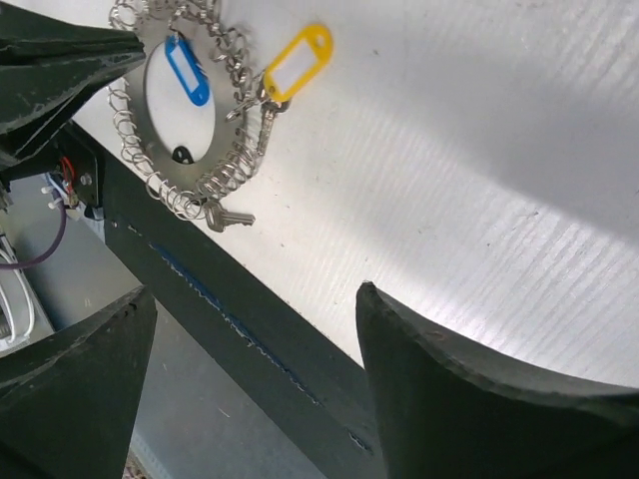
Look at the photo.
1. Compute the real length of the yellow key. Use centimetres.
4.7 centimetres
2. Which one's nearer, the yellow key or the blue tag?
The yellow key
